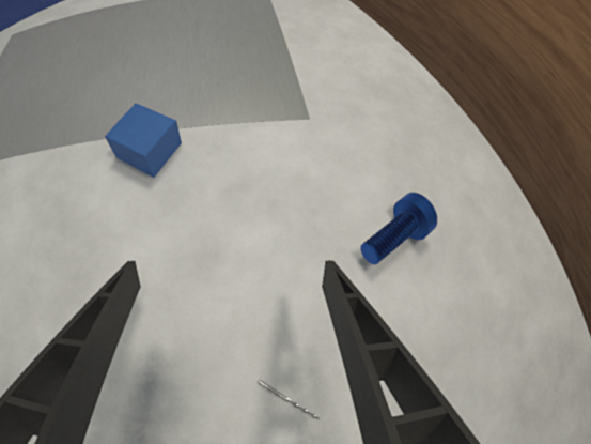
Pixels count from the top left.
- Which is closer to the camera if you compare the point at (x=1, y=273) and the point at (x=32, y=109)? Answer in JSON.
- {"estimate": "point at (x=1, y=273)"}
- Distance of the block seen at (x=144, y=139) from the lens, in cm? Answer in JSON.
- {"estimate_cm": 23.2}
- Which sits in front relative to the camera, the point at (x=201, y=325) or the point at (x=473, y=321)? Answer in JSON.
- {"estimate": "point at (x=201, y=325)"}
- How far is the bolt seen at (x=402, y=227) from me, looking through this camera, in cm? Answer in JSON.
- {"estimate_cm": 24.4}
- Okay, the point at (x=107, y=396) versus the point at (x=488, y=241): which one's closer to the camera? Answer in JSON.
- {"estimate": "point at (x=107, y=396)"}
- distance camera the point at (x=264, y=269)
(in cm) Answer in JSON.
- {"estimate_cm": 24.3}
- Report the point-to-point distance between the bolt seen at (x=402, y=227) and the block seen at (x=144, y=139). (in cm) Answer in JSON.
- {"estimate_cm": 21.2}
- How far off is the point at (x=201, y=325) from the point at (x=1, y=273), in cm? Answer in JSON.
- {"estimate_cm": 18.9}
